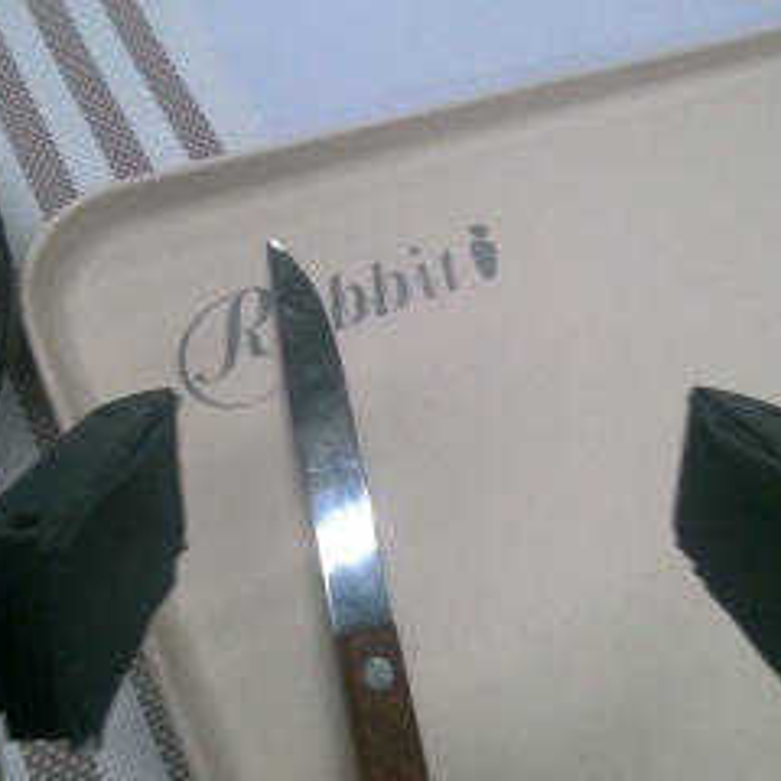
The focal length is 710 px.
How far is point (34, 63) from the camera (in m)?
0.219
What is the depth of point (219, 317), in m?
0.186
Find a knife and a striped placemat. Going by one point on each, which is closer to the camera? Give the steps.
Knife: at (385, 727), depth ≈ 14.5 cm
Striped placemat: at (76, 89), depth ≈ 21.7 cm
Compare the depths: 14.5 < 21.7
Closer: knife
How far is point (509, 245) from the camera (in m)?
0.215
